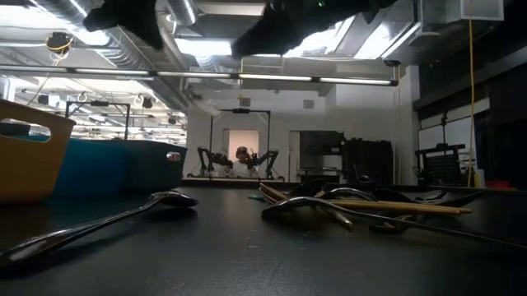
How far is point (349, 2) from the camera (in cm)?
37.1
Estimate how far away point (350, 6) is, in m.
0.375
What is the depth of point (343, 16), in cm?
38.7
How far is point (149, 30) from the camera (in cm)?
39.8
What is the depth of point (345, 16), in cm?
38.7
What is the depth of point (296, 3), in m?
0.303
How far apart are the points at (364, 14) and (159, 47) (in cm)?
31.5
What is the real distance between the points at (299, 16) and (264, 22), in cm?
7.4
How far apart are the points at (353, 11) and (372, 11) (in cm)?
2.5
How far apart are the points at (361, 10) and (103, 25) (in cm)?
40.9
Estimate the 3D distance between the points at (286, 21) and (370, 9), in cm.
13.1
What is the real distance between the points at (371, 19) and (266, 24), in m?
0.158
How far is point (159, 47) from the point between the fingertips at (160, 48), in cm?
0.7
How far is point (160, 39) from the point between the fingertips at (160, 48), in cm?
1.2
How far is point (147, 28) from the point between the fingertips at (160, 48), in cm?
3.4
